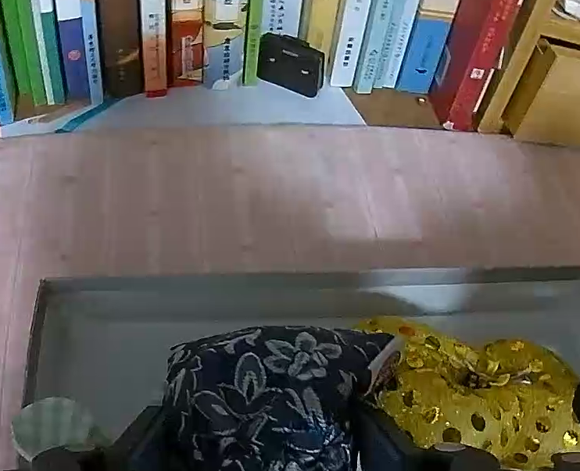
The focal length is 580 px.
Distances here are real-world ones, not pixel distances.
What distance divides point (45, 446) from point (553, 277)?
0.221m

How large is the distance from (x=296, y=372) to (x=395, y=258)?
14.0 cm

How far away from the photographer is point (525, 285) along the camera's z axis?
0.815 ft

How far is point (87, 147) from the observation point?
0.295m

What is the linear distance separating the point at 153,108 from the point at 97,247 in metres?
0.104

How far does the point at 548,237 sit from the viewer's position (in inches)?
11.80

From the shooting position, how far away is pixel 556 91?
311 millimetres

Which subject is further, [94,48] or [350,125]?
[350,125]

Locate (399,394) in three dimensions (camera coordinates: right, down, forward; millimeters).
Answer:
(34, 48, 172)

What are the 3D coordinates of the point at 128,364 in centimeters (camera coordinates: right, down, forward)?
(-6.4, 5.0, 22.0)

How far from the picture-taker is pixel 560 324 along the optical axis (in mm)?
260

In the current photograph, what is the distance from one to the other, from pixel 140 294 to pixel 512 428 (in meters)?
0.144

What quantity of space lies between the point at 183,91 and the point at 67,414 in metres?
0.234

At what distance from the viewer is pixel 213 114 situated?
0.328 m

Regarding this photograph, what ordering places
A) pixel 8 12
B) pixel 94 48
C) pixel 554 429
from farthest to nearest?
pixel 94 48 > pixel 8 12 > pixel 554 429

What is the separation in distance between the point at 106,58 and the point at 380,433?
0.266 meters

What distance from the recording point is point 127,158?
11.54 inches

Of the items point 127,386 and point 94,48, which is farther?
point 94,48

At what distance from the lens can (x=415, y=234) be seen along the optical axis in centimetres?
28.7

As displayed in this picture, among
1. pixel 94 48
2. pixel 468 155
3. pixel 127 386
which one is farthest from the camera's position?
pixel 468 155

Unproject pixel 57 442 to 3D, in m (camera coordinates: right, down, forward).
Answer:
(-0.061, 0.054, 0.138)

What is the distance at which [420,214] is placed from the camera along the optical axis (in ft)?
0.970

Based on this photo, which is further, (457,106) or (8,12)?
(457,106)
